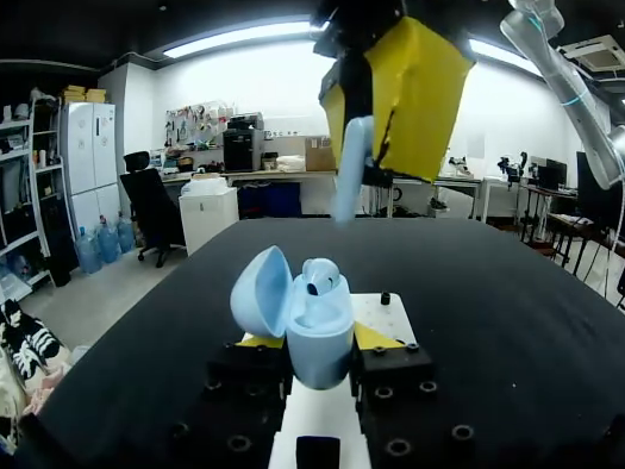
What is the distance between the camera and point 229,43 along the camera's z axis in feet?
8.356

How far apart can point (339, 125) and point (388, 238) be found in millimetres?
435

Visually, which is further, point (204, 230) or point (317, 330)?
point (204, 230)

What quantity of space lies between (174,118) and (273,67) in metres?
1.576

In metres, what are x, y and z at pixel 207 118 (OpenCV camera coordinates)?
(-1.418, -1.536, 2.896)

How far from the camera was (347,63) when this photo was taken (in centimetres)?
7.6

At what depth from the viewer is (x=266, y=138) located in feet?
9.509

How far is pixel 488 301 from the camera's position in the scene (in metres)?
0.253

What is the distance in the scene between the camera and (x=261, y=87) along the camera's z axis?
2.758 meters

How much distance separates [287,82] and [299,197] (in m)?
1.476

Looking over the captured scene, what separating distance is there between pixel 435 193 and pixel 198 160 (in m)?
3.160

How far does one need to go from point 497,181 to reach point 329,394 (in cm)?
297.1

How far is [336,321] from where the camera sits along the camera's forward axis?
8.7 cm

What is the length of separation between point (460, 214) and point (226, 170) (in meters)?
2.780

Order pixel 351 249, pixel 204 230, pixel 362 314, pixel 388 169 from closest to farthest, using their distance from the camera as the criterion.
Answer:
pixel 388 169 < pixel 362 314 < pixel 351 249 < pixel 204 230

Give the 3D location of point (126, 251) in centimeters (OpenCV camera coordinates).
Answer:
(-221.4, 21.9, 239.0)

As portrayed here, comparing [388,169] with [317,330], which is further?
[317,330]

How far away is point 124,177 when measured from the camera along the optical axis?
1.685 meters

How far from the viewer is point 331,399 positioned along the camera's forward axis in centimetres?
15.0

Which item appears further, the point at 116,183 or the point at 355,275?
the point at 116,183

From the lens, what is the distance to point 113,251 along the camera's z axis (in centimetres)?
212.2

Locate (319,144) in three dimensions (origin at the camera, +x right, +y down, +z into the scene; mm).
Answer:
(64, -874, 2337)

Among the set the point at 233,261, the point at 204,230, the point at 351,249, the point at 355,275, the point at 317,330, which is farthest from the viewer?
the point at 204,230
